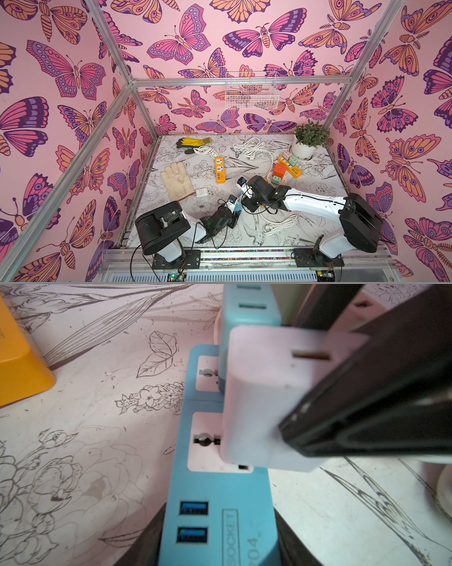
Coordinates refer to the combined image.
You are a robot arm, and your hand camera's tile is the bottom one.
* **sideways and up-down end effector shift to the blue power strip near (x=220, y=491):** 0 centimeters to the right, then 3 centimeters up
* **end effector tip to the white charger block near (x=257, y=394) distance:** 8 centimeters
